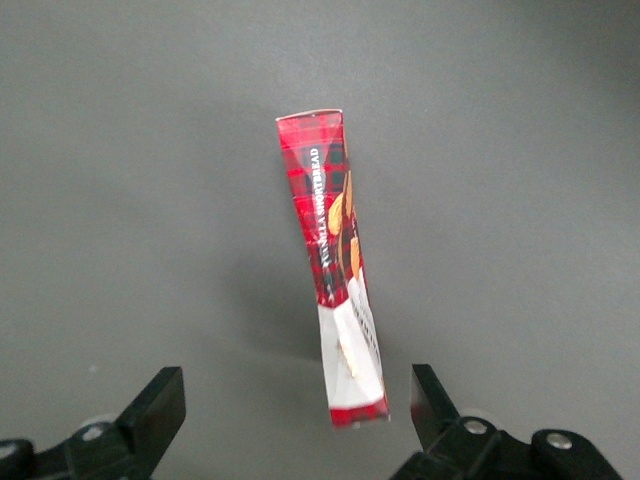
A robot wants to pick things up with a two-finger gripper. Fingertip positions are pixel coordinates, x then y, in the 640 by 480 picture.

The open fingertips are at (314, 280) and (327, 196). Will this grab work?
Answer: No

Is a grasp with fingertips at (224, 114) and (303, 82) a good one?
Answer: No

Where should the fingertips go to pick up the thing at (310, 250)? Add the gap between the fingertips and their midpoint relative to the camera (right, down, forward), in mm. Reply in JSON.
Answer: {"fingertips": [[299, 278], [358, 268]], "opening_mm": 42, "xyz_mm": [4, 20, 270]}

